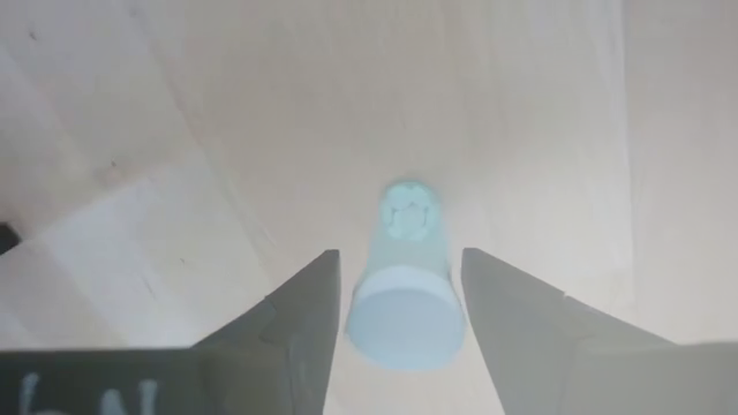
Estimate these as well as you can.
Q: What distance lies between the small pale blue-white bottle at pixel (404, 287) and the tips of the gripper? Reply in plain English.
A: The distance from the fingertips to the small pale blue-white bottle at pixel (404, 287) is 2.7 cm.
